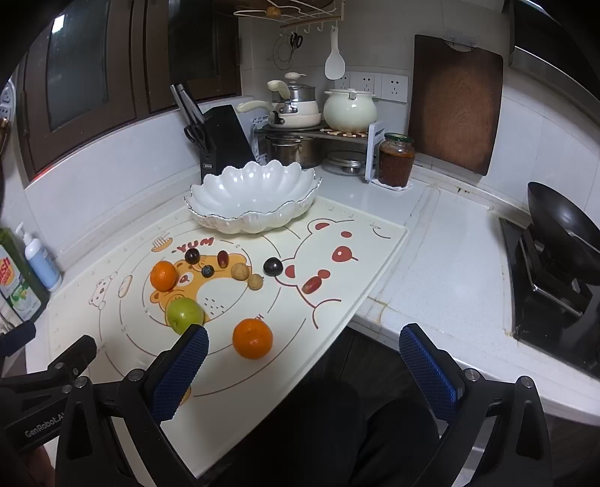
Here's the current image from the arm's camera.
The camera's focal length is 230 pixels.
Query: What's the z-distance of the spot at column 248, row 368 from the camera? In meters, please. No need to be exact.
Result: 0.24 m
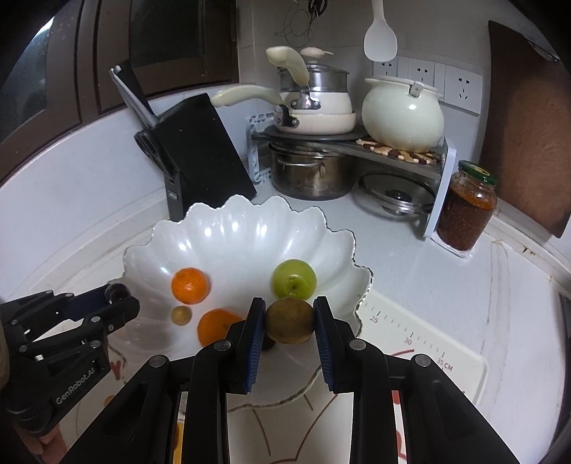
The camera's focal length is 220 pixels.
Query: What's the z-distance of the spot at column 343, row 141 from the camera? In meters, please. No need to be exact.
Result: 0.36 m
